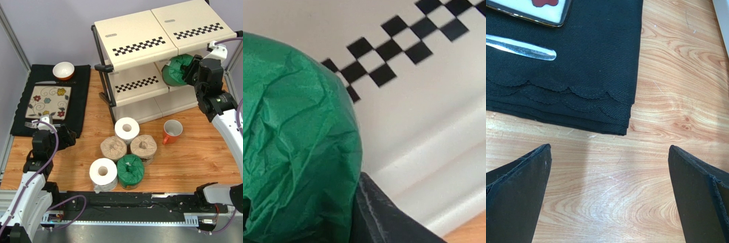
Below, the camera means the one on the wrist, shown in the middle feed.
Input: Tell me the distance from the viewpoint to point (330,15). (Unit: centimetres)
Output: In camera coordinates, point (330,15) has a depth of 30.0 cm.
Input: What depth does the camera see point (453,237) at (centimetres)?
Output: Point (453,237) sits 45.7 cm from the camera.
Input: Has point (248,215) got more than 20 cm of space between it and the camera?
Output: No.
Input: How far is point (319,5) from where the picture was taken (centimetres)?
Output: Point (319,5) appears at a camera distance of 30.4 cm.
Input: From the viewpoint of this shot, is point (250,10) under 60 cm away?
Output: Yes.
